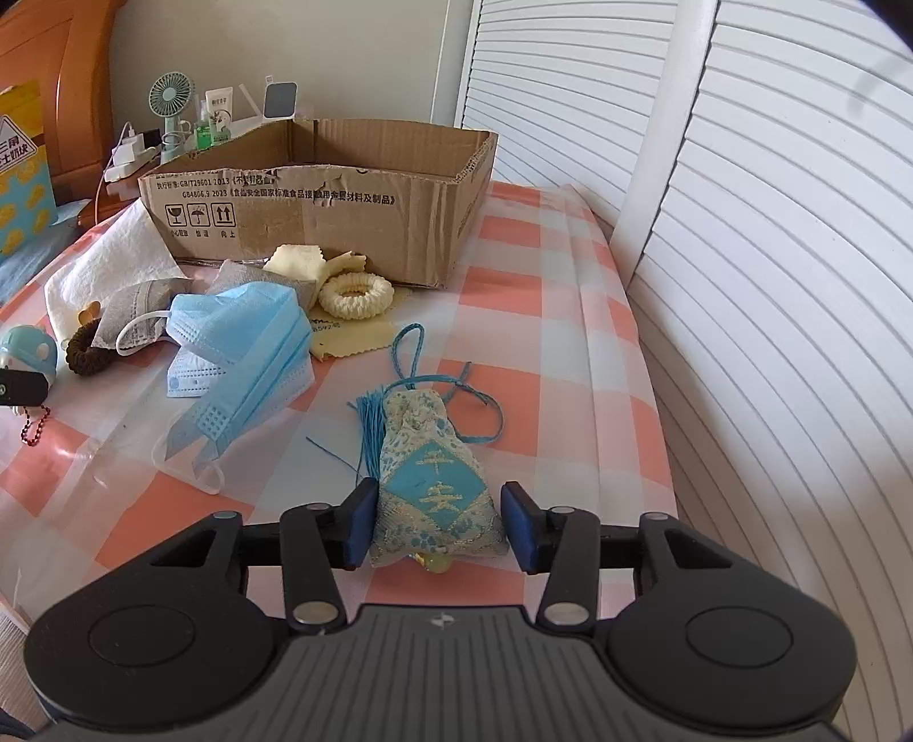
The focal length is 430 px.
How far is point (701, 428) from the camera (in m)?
0.319
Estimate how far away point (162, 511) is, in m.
0.146
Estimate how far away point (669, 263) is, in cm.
33.6
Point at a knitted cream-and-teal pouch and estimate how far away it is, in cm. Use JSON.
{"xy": [435, 505], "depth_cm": 12.8}
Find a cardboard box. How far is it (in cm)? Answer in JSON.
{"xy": [391, 192], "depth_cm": 22.8}
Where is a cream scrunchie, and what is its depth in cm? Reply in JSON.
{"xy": [375, 299], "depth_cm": 24.8}
